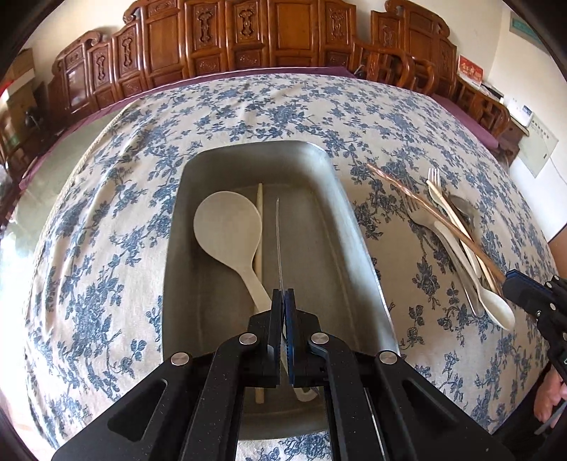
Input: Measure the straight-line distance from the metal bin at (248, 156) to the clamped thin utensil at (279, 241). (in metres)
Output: Just about 0.082 m.
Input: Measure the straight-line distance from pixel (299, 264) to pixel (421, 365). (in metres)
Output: Just about 0.137 m.
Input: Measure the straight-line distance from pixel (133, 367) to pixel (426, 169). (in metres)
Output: Just about 0.419 m.
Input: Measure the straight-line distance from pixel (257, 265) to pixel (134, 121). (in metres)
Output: Just about 0.457 m.
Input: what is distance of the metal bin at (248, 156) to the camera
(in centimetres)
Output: About 18.7 cm.
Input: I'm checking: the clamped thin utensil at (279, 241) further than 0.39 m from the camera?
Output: No.
